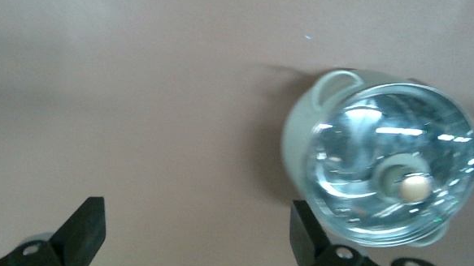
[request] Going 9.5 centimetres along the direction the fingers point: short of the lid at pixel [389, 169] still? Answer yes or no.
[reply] yes
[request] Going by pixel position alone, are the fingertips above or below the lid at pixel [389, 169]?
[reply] below
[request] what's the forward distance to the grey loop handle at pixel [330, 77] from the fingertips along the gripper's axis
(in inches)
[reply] 10.1 inches
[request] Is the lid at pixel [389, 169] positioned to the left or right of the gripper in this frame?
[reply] right
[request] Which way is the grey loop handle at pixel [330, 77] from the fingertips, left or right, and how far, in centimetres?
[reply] right by 15.8 centimetres
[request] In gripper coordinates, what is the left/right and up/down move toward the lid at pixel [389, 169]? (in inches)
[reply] right by 8.8 inches, down by 1.8 inches
